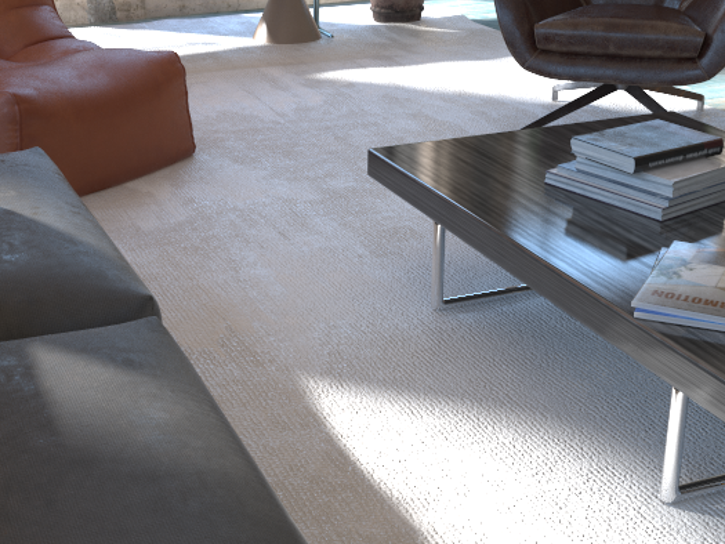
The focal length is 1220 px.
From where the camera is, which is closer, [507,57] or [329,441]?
[329,441]

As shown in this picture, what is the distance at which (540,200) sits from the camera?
2655mm

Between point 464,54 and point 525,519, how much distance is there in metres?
3.59

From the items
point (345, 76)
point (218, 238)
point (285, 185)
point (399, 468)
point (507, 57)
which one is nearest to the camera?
point (399, 468)

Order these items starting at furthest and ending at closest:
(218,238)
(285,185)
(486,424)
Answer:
(285,185)
(218,238)
(486,424)

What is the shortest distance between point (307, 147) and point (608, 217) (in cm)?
172

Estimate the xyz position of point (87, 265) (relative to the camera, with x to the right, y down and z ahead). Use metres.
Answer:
(-0.48, -0.01, 2.13)

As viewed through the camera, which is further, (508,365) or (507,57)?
(507,57)

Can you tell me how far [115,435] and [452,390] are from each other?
3.45 feet

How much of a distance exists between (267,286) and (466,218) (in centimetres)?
61

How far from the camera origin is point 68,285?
6.77 ft

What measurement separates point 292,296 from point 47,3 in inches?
69.4

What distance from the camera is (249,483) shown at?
5.04ft

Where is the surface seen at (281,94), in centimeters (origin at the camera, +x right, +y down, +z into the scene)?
(-32, -69, 472)

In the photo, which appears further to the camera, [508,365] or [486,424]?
[508,365]

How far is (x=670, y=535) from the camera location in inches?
81.1

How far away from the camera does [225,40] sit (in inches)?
224

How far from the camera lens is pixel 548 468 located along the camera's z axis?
223cm

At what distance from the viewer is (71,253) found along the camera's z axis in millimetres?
2168

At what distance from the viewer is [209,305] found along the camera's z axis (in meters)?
2.87

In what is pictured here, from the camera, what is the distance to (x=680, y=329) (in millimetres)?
2062

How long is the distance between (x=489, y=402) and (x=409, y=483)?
34 cm

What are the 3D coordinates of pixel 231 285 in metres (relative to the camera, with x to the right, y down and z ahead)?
(-0.32, 0.03, 2.99)
